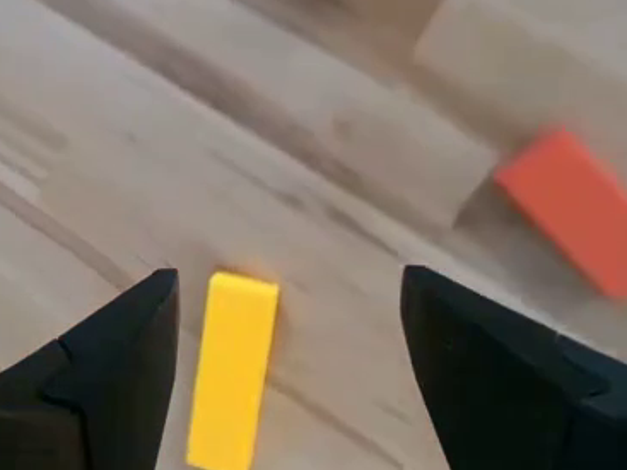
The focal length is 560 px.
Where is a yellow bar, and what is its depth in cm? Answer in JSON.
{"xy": [233, 373], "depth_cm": 24.4}
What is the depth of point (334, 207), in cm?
23.5
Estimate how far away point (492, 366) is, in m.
0.073
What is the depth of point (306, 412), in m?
0.252
